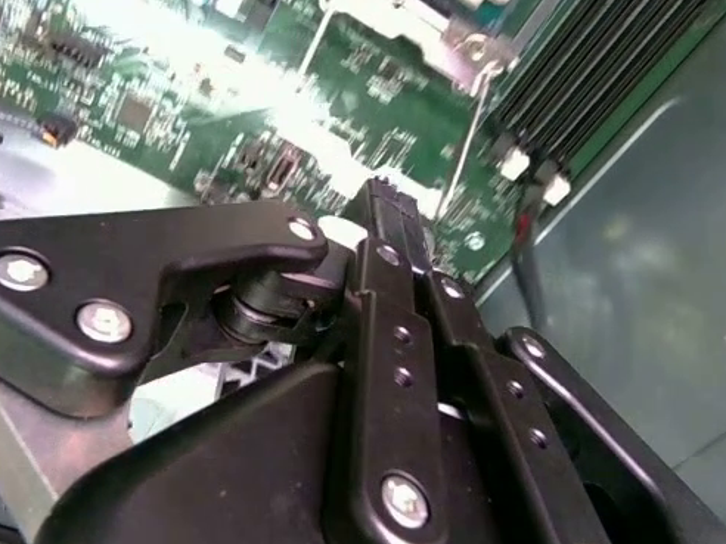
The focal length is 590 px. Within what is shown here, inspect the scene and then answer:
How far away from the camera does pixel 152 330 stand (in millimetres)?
74

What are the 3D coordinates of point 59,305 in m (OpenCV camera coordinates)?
(-0.036, 0.004, 0.068)

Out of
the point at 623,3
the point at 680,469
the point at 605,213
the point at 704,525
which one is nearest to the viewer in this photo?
the point at 704,525

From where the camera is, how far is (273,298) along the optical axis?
0.360 ft

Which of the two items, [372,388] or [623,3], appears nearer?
[372,388]

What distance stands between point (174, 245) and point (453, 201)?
6.70 inches

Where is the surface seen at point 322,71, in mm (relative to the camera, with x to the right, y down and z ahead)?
(-15, -73, 212)

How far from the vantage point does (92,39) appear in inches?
7.93

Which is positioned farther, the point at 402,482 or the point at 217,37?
the point at 217,37

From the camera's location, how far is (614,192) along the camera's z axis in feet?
0.726

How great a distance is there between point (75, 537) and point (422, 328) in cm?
6.5

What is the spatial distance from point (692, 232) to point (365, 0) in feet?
0.420

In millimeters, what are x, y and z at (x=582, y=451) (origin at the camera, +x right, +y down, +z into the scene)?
(40, 33, 110)

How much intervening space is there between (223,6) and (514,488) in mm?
165

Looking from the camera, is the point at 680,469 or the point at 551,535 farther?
the point at 680,469

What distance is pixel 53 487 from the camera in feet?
0.201

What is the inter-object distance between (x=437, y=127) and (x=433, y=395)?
0.159 meters

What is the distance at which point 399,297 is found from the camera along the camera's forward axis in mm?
113

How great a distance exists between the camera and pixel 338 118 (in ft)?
0.730

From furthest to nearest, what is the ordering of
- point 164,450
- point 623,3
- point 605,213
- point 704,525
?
point 605,213 → point 623,3 → point 704,525 → point 164,450

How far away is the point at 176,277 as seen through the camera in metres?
0.087

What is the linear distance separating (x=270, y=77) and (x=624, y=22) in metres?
0.126

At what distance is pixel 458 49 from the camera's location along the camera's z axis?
0.664 ft
